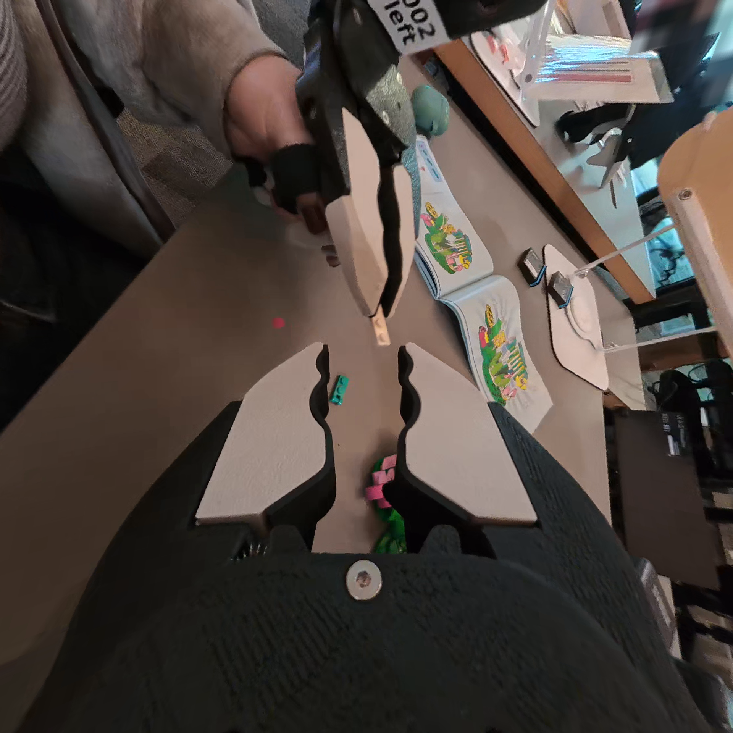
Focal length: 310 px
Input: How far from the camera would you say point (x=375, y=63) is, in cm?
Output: 15.6 cm or so.
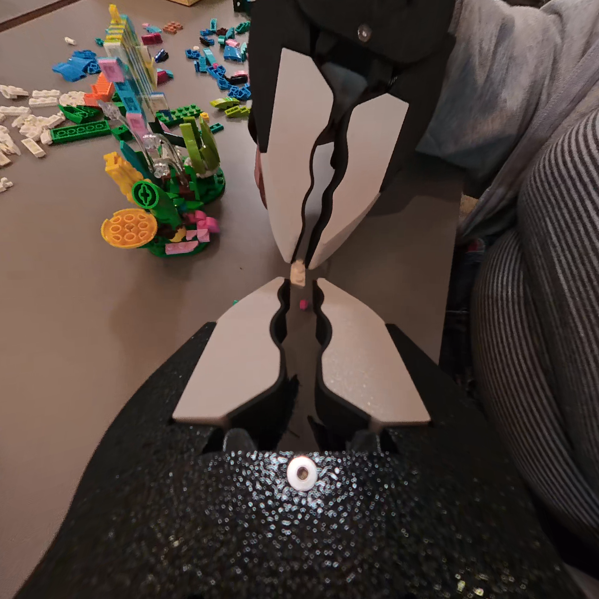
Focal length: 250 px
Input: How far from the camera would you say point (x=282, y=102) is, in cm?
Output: 11.2 cm or so.
